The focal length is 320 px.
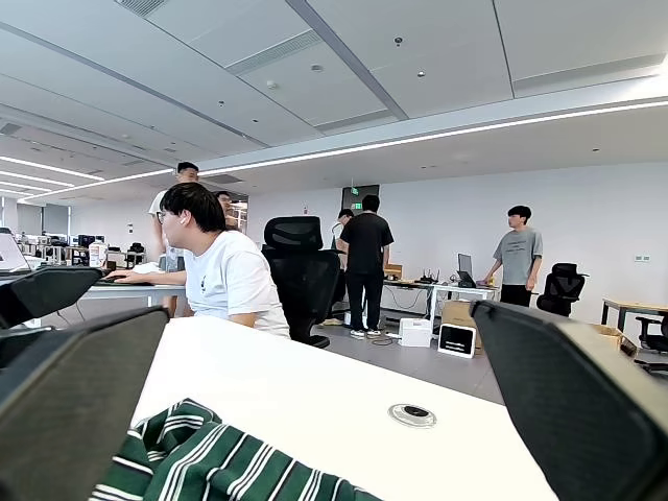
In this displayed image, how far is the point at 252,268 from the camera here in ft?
3.622

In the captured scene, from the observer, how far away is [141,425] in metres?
0.307

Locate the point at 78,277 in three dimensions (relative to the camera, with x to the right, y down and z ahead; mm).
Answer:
(-181, 2, 228)

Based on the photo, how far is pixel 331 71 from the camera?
10.200 ft

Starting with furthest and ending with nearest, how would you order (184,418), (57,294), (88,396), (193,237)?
(193,237), (184,418), (57,294), (88,396)

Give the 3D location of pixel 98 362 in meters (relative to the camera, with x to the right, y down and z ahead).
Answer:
(-0.047, 0.018, 0.065)

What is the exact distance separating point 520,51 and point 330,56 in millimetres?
1644

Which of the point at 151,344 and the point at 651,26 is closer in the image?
the point at 151,344

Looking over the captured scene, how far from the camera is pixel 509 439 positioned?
346 mm

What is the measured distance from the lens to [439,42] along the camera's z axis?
267.7 centimetres

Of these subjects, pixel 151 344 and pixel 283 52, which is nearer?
pixel 151 344

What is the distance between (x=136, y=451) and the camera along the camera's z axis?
25.2 centimetres

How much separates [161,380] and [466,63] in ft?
11.560

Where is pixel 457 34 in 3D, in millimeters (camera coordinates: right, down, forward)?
(1038, -1947, 2580)

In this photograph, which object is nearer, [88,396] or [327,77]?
[88,396]

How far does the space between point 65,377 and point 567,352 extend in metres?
0.094

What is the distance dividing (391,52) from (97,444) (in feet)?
11.389

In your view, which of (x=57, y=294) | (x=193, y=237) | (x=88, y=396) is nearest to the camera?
(x=88, y=396)

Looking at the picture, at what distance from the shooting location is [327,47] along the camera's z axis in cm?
280.4

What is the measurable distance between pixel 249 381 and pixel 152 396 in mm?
122

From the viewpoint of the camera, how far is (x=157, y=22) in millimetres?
2616

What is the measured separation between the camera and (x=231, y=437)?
0.900 ft

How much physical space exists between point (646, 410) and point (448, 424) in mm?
370
